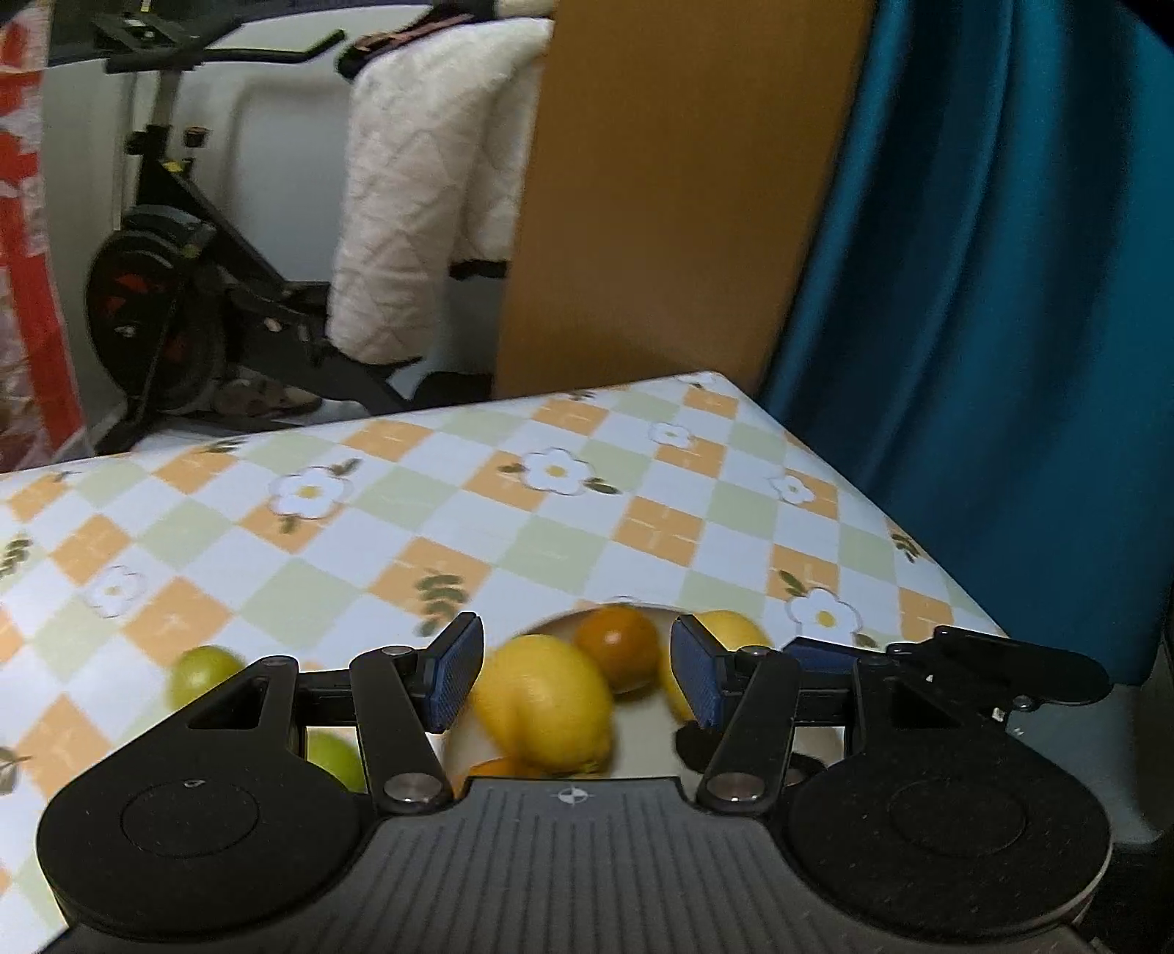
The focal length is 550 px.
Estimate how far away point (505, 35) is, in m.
0.513
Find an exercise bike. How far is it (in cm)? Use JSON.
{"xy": [185, 303], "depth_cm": 85.0}
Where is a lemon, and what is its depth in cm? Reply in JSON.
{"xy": [540, 697], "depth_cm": 20.8}
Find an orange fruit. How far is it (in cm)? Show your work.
Position in the image: (617, 637)
Endpoints: (594, 610), (652, 680)
Size in the image = √((652 − 594)² + (680 − 610)²) = 91 px
Real size ≈ 4.4 cm
Distance from the camera = focal length × real size ÷ size in the image = 550 × 4.4 ÷ 91 = 26.6 cm
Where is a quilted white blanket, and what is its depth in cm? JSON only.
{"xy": [442, 114], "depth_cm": 53.4}
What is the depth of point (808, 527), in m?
0.404
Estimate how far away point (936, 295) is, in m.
0.434
